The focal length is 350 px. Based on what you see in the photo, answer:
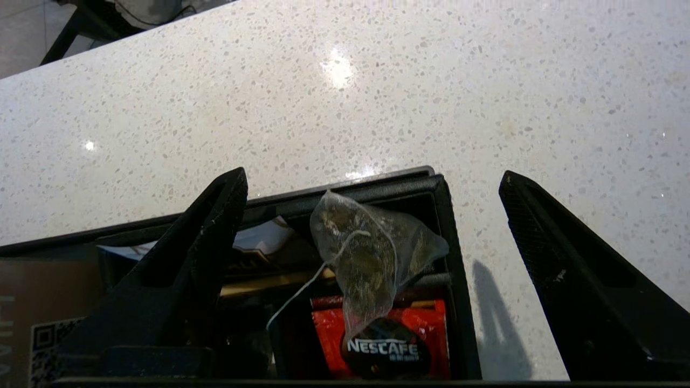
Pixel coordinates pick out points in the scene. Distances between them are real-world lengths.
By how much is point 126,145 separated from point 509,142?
0.996 ft

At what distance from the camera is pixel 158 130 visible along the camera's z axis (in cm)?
28.8

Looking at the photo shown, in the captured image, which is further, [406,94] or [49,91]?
[49,91]

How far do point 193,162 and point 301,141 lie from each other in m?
0.089

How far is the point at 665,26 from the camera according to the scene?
9.57 inches

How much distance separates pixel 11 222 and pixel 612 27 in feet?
1.628

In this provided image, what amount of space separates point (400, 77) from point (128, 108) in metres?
0.230

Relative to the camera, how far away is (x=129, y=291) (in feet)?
0.227

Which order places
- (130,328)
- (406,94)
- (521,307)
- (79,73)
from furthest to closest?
(79,73) > (406,94) > (521,307) > (130,328)

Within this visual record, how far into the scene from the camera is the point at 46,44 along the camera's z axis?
4.906 feet

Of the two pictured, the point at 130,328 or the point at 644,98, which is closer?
the point at 130,328

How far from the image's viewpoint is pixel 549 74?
0.251 meters

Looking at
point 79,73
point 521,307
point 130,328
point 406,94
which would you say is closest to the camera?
point 130,328

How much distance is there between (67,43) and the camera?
4.406ft

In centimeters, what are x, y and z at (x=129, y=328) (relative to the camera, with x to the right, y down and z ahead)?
(-3.9, 2.3, 6.2)

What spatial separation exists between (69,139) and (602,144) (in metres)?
0.420

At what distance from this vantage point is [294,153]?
269 mm

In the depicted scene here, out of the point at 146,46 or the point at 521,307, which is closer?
the point at 521,307

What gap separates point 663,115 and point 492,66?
0.117 metres

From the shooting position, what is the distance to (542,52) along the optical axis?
0.254 m

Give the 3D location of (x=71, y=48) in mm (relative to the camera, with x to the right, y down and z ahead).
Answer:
(-1068, -588, 1342)

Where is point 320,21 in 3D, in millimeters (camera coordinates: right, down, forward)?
(-22, -147, 288)

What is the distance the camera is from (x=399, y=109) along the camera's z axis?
0.267 metres
